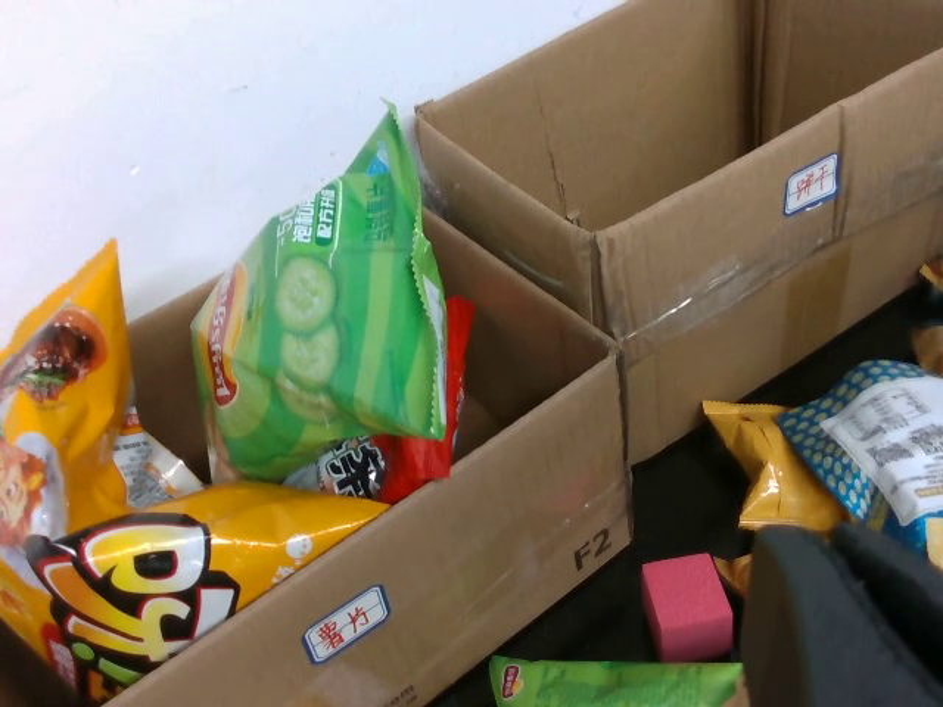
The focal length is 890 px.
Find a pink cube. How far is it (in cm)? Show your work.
Pixel: (688, 611)
Opposite edges: (649, 617), (727, 601)
Size in pixels = √((727 - 649)² + (617 - 601)²) = 80 px
Real size ≈ 3.8 cm
Depth = focal length · real size / size in pixels = 890 · 3.8 / 80 = 42.3 cm
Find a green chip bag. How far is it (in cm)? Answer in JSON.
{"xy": [318, 338], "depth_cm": 33.6}
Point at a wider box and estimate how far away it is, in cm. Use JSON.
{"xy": [675, 165], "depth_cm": 67.0}
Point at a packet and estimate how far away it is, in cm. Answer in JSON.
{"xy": [522, 684], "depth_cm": 41.9}
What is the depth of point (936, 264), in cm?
59.9
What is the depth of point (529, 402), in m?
0.510
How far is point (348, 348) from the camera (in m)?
0.329
